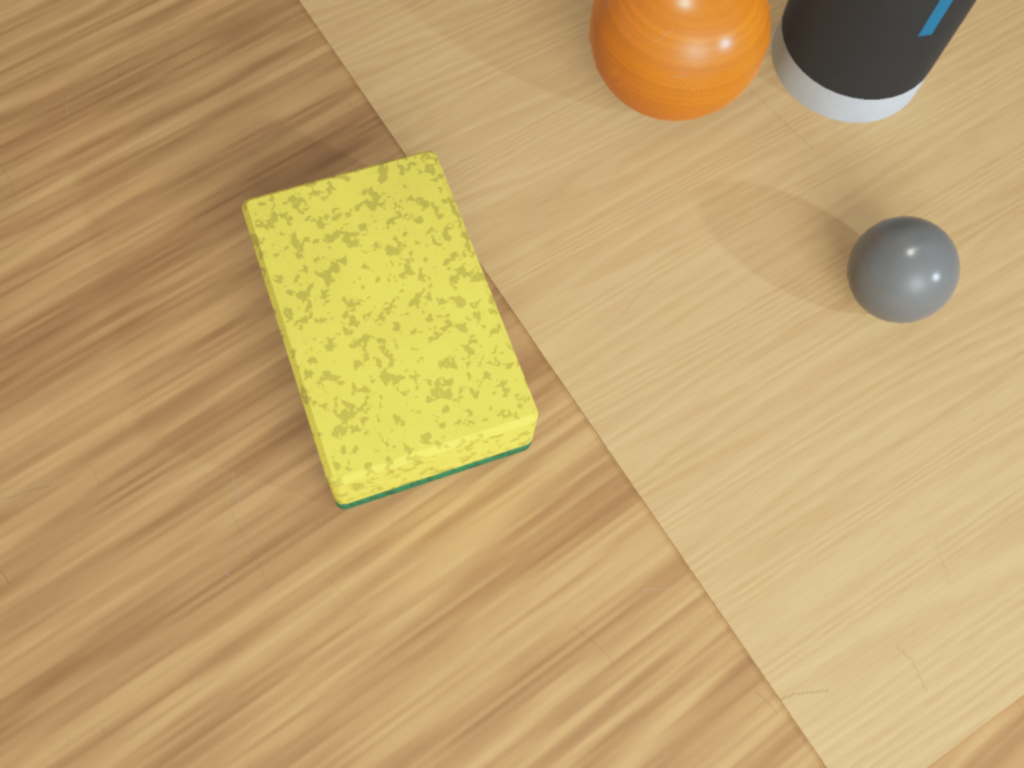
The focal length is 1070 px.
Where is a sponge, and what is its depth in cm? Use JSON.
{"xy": [390, 328], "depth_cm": 35.4}
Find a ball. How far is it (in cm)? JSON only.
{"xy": [903, 269], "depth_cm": 37.0}
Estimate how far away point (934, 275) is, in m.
0.370
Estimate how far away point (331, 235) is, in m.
0.365
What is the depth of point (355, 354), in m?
0.350
